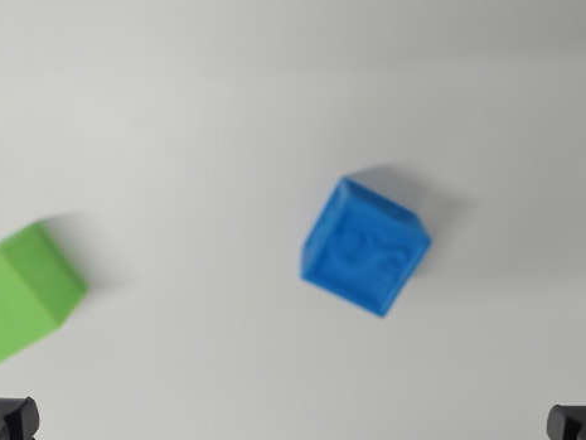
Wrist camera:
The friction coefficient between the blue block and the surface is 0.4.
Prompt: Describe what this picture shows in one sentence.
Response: A blue block with raised markings and a partly visible green block rest on a pale, plain surface, with the dark tips of a gripper at the bottom corners.

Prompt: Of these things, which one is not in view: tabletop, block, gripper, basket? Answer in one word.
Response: Basket

Prompt: Compared with point (276, 397), is the small blue plastic cube located at (366, 245) farther from the camera?
Response: no

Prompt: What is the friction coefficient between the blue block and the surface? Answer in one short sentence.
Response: The friction coefficient is 0.4.

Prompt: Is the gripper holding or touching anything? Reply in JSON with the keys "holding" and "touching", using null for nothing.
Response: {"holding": null, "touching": null}

